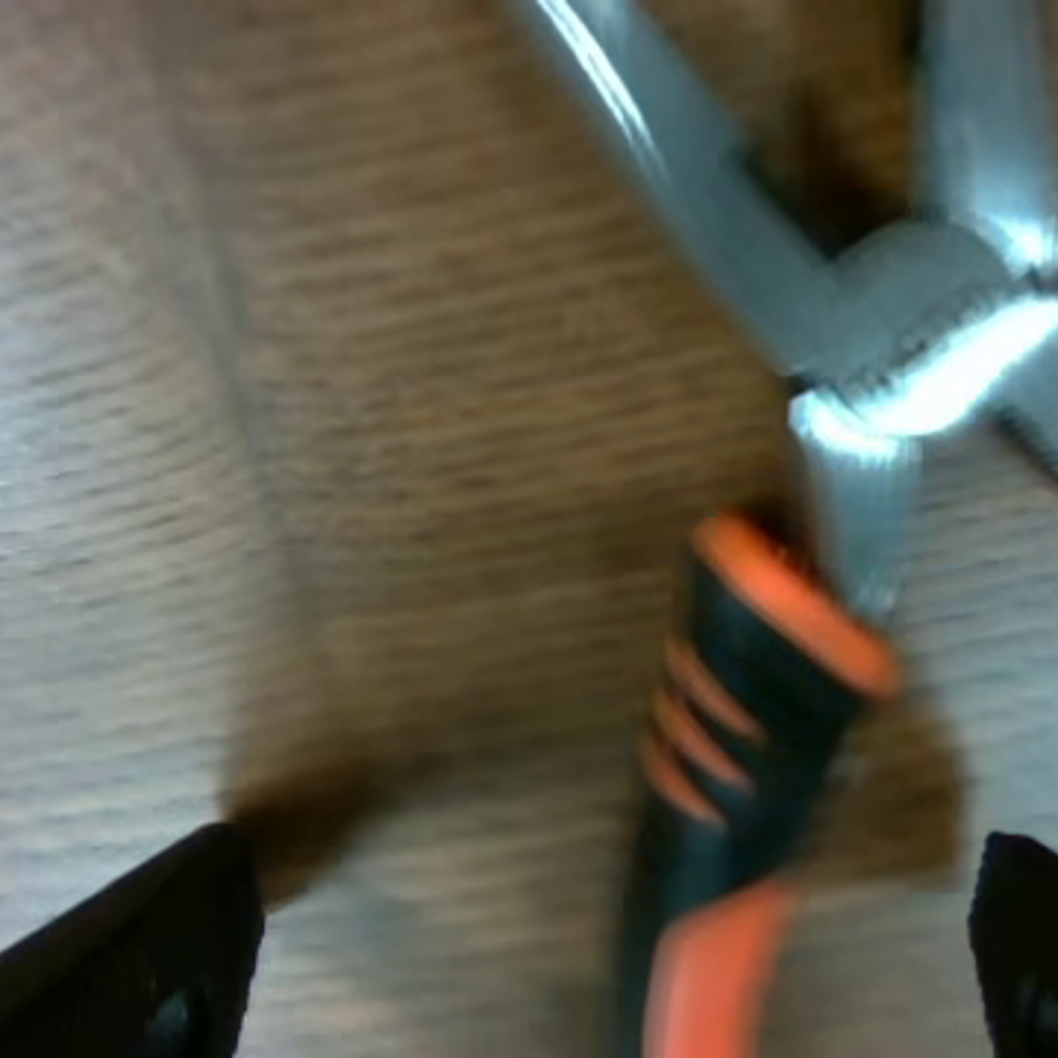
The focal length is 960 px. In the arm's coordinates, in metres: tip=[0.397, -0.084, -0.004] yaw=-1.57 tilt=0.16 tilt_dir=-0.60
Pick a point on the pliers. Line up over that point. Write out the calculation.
Pliers: at (921, 333)
Spot straight below the gripper: (612, 875)
Gap right in the picture ≈ 0.022 m
Gap up in the picture ≈ 0.054 m
Picture right, in the arm's axes = (cos(yaw), sin(yaw)) = (cos(-1.57), sin(-1.57)) = (0.001, -1.000)
Picture up, in the arm's axes = (-sin(yaw), cos(yaw)) = (1.000, 0.001)
Move = gap right · picture right + gap up · picture up = 0.022 · (0.001, -1.000) + 0.054 · (1.000, 0.001) = (0.054, -0.022) m
Target = tip + move = (0.397, -0.084) + (0.054, -0.022) = (0.451, -0.106) m
Length of the move = √(0.054² + (-0.022)²) = 0.058 m
Lined up already (within 0.02 m)? 0.058 ≥ 0.02, so no
